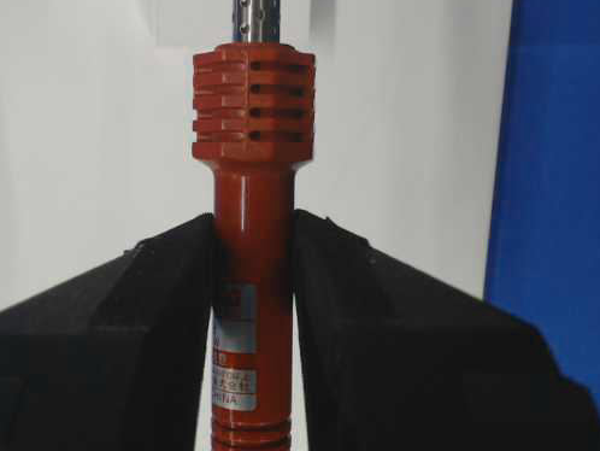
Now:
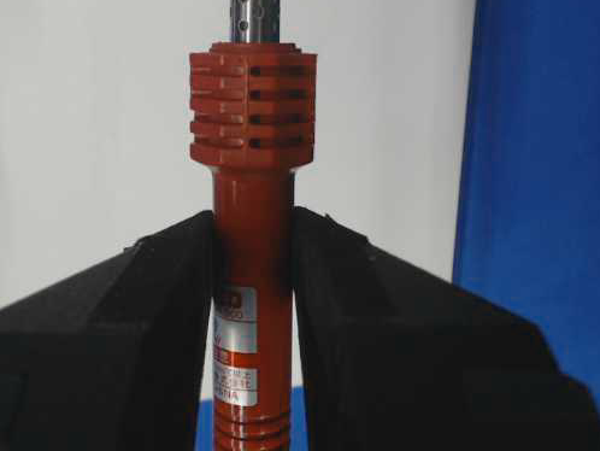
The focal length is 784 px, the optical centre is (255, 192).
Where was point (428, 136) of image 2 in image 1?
[455, 225]
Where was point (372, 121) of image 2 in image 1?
[401, 209]
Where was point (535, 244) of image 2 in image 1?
[558, 331]
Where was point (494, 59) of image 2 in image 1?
[521, 153]
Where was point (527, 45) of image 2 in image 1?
[553, 141]
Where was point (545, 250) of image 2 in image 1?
[568, 338]
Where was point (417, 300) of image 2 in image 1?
on the gripper
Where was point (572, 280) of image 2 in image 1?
[595, 368]
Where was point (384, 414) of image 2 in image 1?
on the gripper
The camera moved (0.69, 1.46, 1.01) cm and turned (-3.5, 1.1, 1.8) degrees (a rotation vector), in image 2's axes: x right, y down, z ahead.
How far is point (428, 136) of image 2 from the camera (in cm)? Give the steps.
In image 1: (455, 225)
Lens distortion: small
Corrected for the turn = (455, 225) rotated by (3.5, -1.1, -1.8) degrees = (439, 171)
Parallax in y = 171 - 136 = 35 px
Pixels from centre = 171 - 192 = -21 px
Depth = (focal length · move down - pixels from centre · move ahead) / parallax = (784 · 1.46 - (-21) · 1.01) / 35 = (1144.64 - (-21.21)) / 35 = 1165.85 / 35 = 33.3 cm
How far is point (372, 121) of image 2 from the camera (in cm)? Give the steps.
In image 1: (401, 209)
Lens distortion: small
Corrected for the turn = (401, 209) rotated by (3.5, -1.1, -1.8) degrees = (385, 157)
Parallax in y = 157 - 121 = 36 px
Pixels from centre = 157 - 192 = -35 px
Depth = (focal length · move down - pixels from centre · move ahead) / parallax = (784 · 1.46 - (-35) · 1.01) / 36 = (1144.64 - (-35.35)) / 36 = 1179.99 / 36 = 32.8 cm
